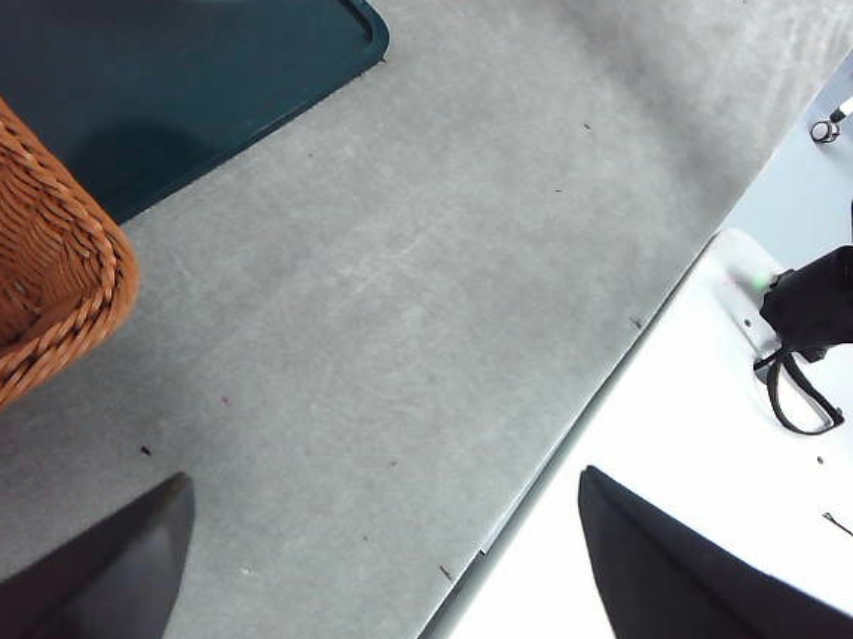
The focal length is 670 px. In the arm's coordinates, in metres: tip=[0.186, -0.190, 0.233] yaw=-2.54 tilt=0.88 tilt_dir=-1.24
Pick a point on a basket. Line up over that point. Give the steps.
Basket: at (18, 272)
Spot straight below the gripper: (242, 602)
Error right in the picture: about -0.117 m
Error up in the picture: about 0.132 m
Picture right, in the arm's axes = (cos(yaw), sin(yaw)) = (cos(-2.54), sin(-2.54)) = (-0.824, -0.566)
Picture up, in the arm's axes = (-sin(yaw), cos(yaw)) = (0.566, -0.824)
Move = error right * picture right + error up * picture up = -0.117 * (-0.824, -0.566) + 0.132 * (0.566, -0.824) = (0.171, -0.043) m
Goal = tip + move = (0.186, -0.190) + (0.171, -0.043) = (0.357, -0.233) m
Distance to move = sqrt(0.171^2 + (-0.043)^2) = 0.176 m
Lined up to begin with (within 0.02 m)? 0.176 >= 0.02, so no
